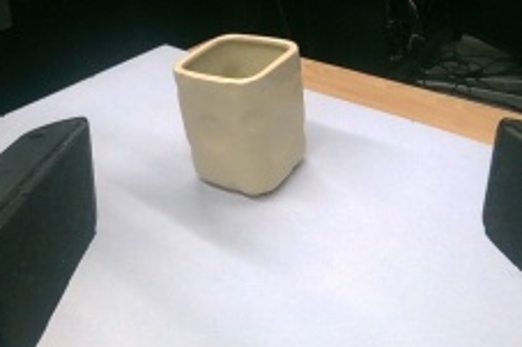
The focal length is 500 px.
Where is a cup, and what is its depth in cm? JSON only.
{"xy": [235, 113], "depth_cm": 36.3}
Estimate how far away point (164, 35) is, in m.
1.396
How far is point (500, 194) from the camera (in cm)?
8.9
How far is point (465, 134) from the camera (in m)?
0.479
